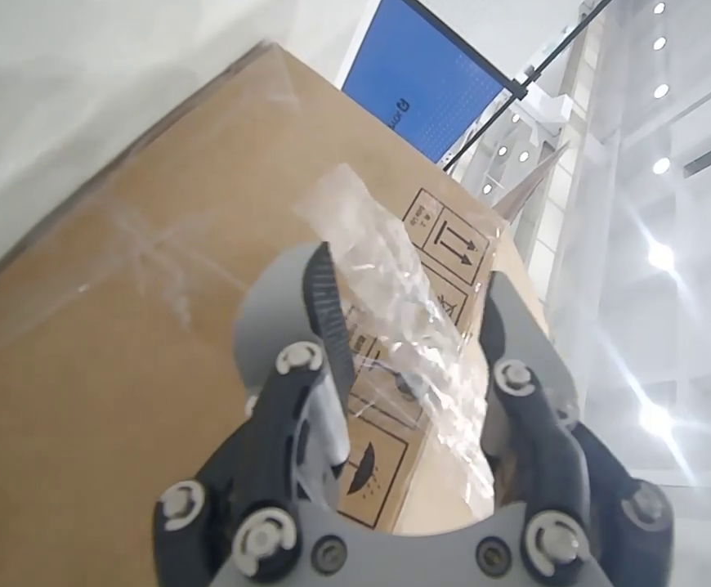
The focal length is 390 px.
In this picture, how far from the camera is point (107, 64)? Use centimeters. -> Maybe 11.8 centimeters.
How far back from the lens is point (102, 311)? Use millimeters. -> I'd say 139 millimeters.
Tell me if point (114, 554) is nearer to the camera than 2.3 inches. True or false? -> False.
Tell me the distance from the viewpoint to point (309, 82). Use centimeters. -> Approximately 19.4 centimeters.
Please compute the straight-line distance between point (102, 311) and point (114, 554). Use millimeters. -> Looks like 74 millimeters.
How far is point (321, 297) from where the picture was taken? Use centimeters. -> That's 11.2 centimeters.
